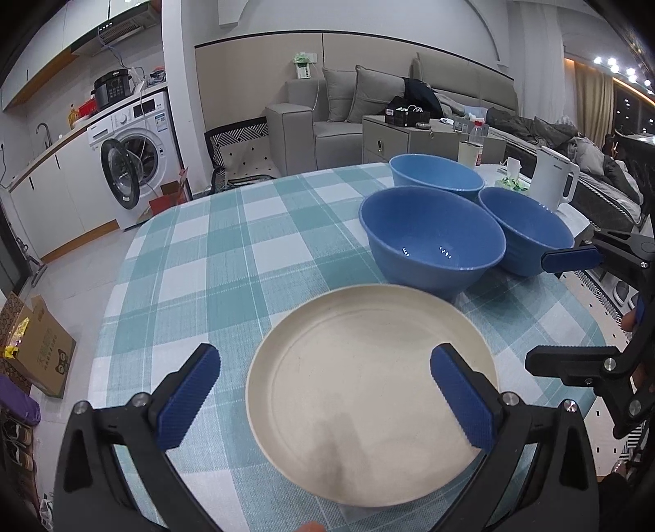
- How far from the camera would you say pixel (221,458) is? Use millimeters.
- The camera is 152 millimeters from pixel (221,458).
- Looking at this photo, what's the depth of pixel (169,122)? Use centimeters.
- Roughly 110.0 centimeters from the viewpoint.
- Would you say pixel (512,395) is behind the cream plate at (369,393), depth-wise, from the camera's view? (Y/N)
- N
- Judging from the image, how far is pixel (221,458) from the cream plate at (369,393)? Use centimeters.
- roughly 13.9 centimeters
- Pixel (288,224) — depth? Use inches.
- Looks like 16.0 inches.
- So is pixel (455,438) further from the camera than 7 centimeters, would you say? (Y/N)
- Y
